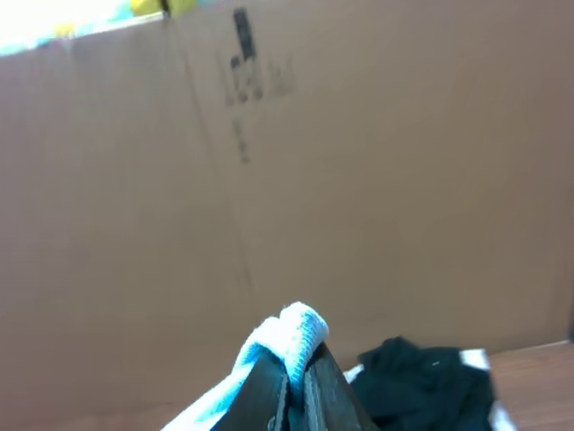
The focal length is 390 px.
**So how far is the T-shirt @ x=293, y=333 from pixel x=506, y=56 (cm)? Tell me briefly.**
The distance is about 66.1 centimeters.

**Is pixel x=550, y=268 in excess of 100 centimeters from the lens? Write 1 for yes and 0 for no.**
0

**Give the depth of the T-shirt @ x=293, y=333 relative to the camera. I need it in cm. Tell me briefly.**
The T-shirt @ x=293, y=333 sits about 8.4 centimeters away.

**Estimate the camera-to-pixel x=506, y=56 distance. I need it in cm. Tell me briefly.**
Somewhere near 58.5 centimeters.

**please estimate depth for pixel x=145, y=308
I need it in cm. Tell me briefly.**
Maybe 76.2 centimeters.

